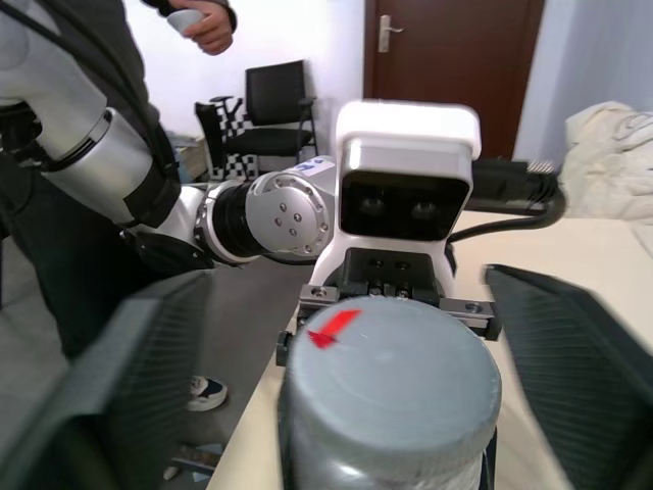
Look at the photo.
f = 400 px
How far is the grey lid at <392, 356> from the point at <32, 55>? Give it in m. 0.261
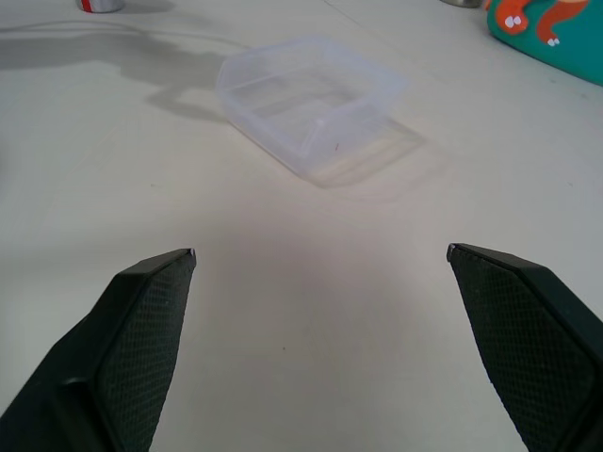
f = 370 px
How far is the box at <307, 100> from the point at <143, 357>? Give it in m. 0.315
